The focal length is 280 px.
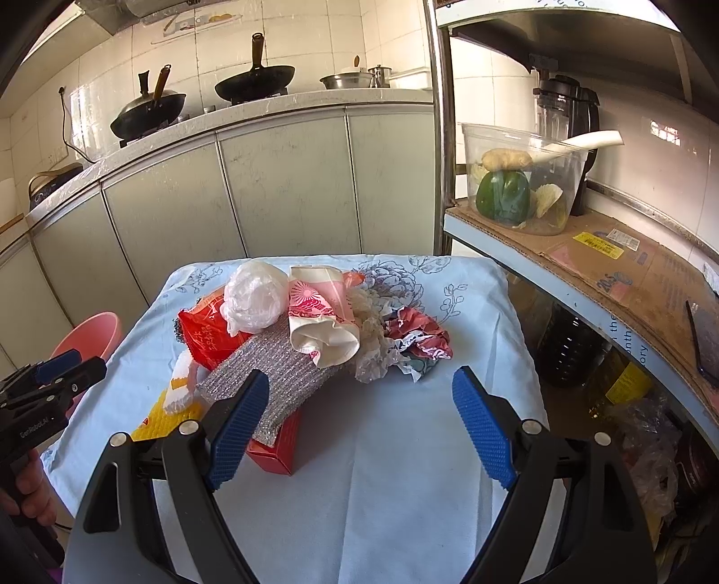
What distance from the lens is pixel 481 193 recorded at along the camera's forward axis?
1.303ft

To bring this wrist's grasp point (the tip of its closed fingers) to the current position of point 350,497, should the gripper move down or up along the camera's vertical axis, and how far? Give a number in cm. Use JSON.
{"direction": "down", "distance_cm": 10.4}

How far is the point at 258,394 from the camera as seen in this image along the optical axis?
4.02 inches

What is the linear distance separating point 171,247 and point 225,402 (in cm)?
84.6

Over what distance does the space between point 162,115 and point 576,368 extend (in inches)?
58.88

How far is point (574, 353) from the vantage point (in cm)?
50.8

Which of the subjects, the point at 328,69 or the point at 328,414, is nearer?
the point at 328,414

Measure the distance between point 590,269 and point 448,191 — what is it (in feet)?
0.94

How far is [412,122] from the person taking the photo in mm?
833

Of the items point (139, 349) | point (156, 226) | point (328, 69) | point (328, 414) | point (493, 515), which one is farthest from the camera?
point (328, 69)

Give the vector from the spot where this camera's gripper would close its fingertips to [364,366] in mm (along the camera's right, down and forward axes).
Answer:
(2, 17, 78)

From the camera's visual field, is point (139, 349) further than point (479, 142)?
No

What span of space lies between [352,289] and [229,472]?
0.20 meters

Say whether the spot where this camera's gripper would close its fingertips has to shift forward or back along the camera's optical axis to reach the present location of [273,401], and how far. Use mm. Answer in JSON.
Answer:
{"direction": "forward", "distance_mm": 42}

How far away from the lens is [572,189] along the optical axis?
12.35 inches

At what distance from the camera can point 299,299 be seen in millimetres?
220

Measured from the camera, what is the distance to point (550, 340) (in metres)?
0.57

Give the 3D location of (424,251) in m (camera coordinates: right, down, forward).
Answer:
(0.280, -0.192, 1.171)

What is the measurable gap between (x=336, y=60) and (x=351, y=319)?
58.40 inches

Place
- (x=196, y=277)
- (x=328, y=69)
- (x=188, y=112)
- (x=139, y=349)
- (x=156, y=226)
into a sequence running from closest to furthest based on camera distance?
(x=139, y=349) < (x=196, y=277) < (x=156, y=226) < (x=188, y=112) < (x=328, y=69)

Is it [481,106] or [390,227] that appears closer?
[481,106]

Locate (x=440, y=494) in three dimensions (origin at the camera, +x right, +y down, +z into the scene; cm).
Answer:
(5.5, 13.7, 14.9)

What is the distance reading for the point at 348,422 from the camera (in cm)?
20.9

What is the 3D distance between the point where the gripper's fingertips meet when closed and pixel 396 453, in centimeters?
10.0

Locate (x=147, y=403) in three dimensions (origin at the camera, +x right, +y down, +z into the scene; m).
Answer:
(-0.234, 0.119, 0.220)

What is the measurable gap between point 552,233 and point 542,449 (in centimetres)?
41.2

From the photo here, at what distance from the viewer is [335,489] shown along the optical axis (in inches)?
6.38
